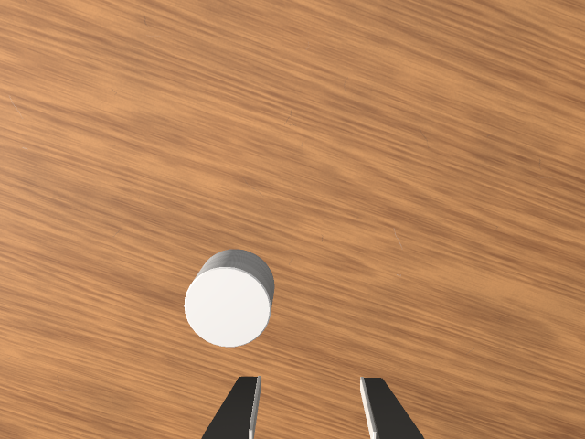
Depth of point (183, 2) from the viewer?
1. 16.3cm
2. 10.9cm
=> 1
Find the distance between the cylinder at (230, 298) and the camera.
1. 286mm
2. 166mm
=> 2
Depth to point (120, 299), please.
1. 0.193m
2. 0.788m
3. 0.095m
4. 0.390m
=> 1
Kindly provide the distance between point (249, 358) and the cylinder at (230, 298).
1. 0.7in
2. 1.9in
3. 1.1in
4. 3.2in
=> 2
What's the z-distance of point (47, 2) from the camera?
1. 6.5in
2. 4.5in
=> 1
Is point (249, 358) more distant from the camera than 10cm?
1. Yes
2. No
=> 1
